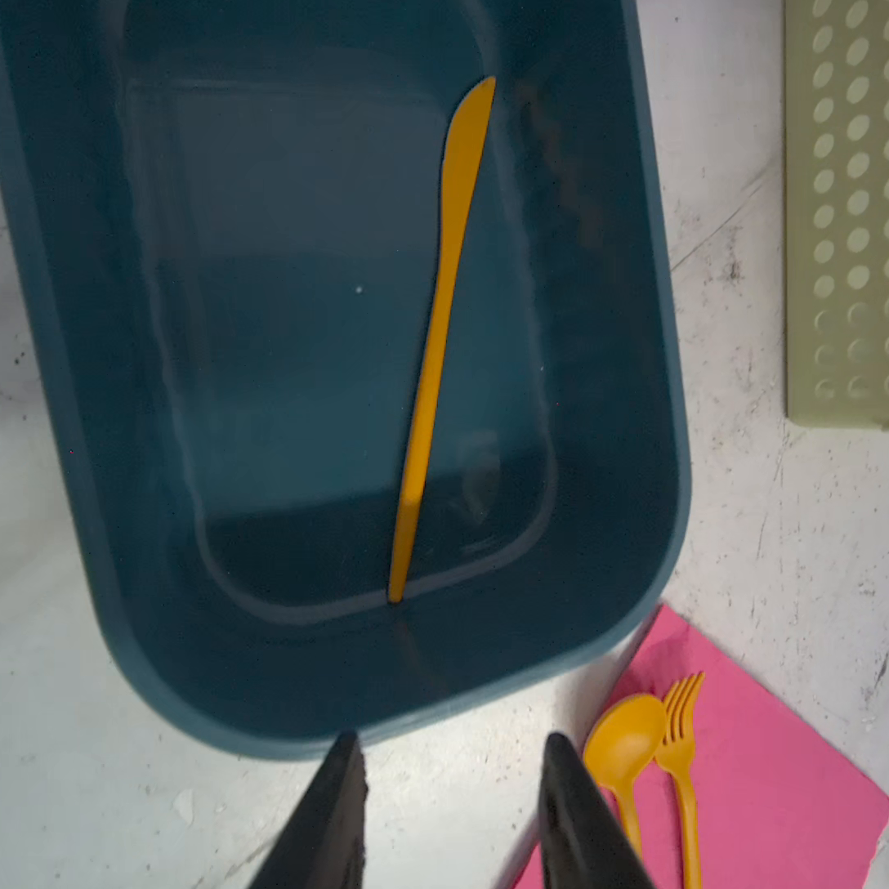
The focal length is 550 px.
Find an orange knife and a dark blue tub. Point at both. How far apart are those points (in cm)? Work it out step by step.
Orange knife: at (440, 344), depth ≈ 20.6 cm
Dark blue tub: at (622, 395), depth ≈ 19.0 cm
Difference in the image plane ≈ 6.6 cm
Depth difference = 20.6 − 19.0 = 1.6 cm
Distance = √(difference in the image plane² + depth difference²) = √(6.6² + 1.6²) = 6.8 cm
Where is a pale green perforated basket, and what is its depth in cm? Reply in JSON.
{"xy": [877, 224], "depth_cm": 22.8}
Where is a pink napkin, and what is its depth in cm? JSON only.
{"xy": [784, 818], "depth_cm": 27.8}
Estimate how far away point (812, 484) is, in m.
0.284
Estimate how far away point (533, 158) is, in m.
0.209
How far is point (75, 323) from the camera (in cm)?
12.4
